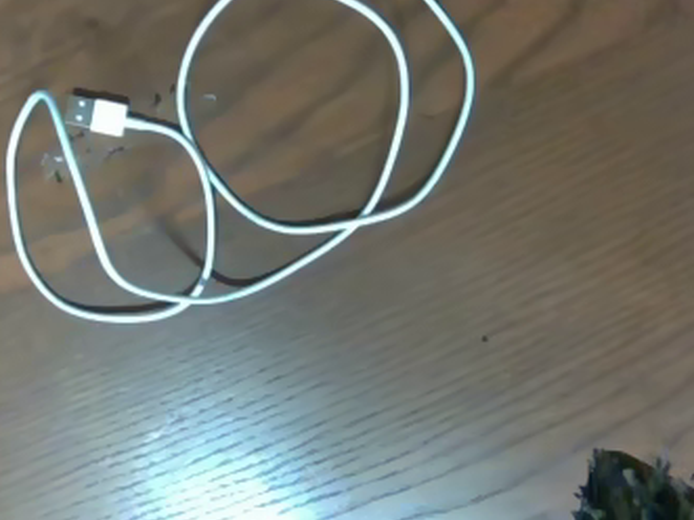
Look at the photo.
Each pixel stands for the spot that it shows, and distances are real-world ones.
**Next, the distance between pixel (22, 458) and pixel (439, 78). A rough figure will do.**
10 in

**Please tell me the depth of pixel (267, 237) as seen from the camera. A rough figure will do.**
12 in

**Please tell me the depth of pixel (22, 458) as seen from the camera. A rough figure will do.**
12 in

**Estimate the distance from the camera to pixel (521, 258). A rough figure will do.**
12 in

